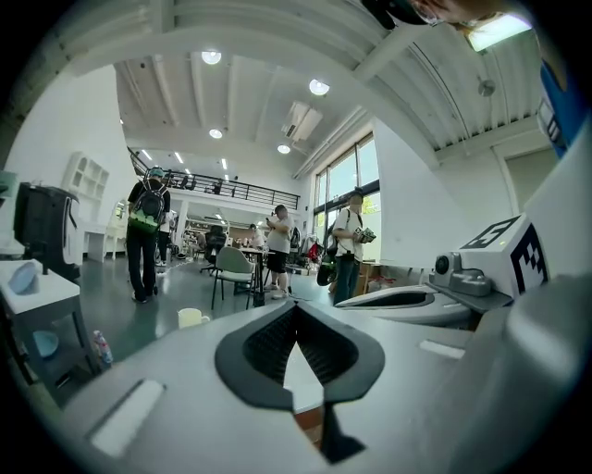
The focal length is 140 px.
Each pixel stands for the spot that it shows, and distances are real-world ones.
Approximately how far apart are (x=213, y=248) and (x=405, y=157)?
4.62 metres

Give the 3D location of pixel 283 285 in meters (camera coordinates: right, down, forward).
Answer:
(-0.207, 0.892, 2.296)

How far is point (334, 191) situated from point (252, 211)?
139.28 inches

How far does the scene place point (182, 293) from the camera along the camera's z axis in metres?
1.61

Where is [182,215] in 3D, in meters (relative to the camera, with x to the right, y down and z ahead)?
(-4.561, -0.739, 4.722)

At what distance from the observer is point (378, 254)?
295.3 centimetres

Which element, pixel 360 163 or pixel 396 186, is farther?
pixel 360 163

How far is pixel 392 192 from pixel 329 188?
3018mm

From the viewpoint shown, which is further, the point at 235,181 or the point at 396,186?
the point at 235,181

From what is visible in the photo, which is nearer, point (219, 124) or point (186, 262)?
point (186, 262)

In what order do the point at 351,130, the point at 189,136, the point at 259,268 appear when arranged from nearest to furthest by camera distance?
the point at 259,268 → the point at 351,130 → the point at 189,136

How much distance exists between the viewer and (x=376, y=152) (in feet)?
9.40

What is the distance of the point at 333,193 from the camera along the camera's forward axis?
16.366ft

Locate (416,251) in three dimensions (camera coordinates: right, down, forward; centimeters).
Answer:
(207.8, 30.7, 194.5)

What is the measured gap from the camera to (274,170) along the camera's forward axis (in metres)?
6.53

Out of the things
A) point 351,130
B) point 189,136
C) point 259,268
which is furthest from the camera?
point 189,136

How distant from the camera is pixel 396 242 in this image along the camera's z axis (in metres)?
2.33

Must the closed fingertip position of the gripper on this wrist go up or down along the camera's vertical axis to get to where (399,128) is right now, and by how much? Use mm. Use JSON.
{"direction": "up", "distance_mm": 1328}

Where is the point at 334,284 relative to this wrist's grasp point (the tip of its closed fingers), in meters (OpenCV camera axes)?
(0.814, 1.033, 2.693)

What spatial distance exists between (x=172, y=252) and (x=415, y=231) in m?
7.13

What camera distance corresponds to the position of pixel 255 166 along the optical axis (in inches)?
243.50

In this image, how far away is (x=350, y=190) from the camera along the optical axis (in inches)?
164.31

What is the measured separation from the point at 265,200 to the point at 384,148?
16.890 ft

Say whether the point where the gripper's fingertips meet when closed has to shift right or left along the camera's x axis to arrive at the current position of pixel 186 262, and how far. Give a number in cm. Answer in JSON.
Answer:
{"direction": "left", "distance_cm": 345.0}

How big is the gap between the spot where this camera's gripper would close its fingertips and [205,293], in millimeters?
2374

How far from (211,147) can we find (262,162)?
251.4 centimetres

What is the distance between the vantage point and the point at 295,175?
667.2cm
